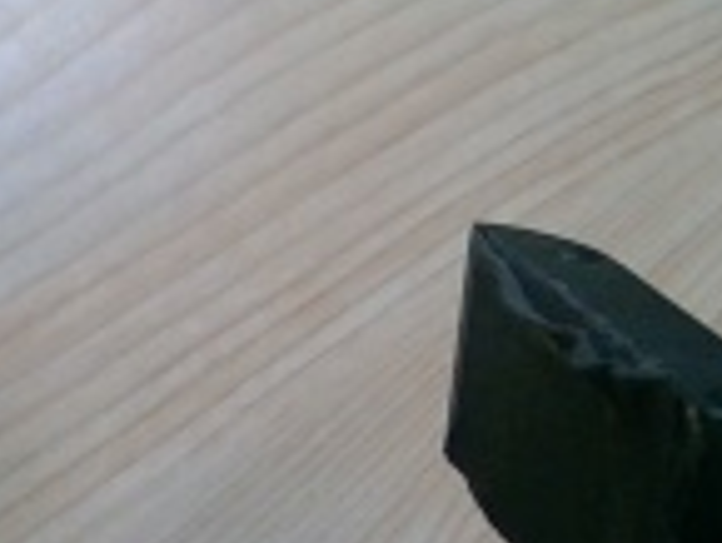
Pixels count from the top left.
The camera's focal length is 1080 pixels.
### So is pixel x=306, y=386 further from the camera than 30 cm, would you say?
No.

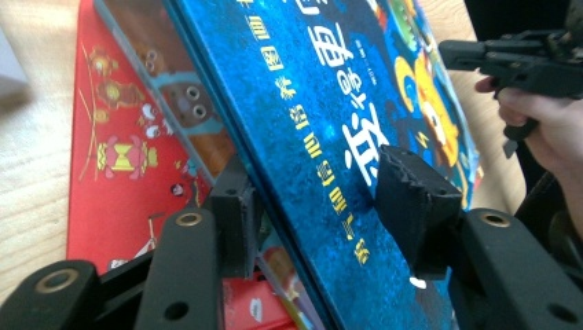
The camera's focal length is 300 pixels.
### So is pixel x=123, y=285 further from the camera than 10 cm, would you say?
No.

